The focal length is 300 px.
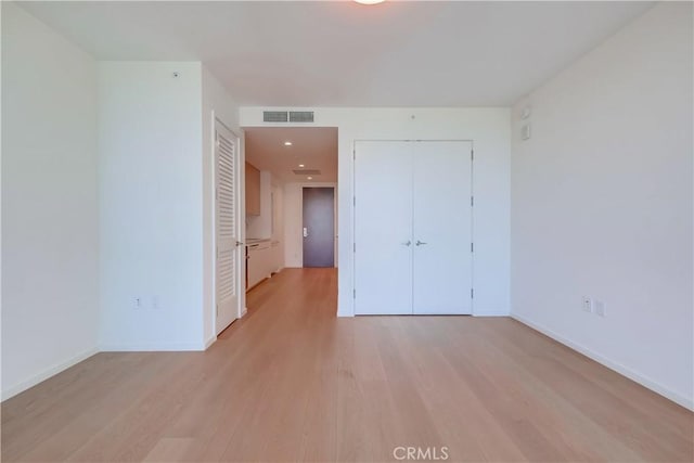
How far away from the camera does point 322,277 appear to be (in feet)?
22.1

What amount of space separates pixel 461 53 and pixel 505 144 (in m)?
1.66

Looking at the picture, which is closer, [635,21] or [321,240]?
[635,21]

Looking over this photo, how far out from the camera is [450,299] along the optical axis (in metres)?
3.80

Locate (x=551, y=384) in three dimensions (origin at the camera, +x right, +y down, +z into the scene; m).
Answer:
(1.44, 1.08, 2.12)

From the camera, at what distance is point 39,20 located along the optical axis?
6.91 feet

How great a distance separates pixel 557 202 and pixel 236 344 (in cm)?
338

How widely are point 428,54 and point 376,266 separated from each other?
7.66ft

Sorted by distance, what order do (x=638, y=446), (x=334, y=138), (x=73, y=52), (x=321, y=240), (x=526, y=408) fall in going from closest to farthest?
(x=638, y=446)
(x=526, y=408)
(x=73, y=52)
(x=334, y=138)
(x=321, y=240)

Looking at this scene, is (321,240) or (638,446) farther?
(321,240)

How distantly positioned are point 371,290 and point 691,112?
10.00 feet

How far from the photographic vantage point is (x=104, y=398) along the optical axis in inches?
77.0

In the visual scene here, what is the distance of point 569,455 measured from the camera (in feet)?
4.75

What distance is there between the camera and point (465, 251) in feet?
12.4

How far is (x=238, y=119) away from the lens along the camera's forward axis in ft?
11.9

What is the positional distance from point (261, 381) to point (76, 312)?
5.47 ft

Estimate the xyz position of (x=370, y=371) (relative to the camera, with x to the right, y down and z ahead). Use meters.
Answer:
(0.18, 1.08, 2.32)

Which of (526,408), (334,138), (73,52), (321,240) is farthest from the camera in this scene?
(321,240)

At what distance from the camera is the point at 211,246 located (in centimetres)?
291

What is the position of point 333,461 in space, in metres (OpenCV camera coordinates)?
(-0.06, 1.08, 1.41)

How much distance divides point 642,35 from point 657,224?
132 centimetres

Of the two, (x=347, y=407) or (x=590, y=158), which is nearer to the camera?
(x=347, y=407)

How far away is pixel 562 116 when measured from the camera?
9.37 ft
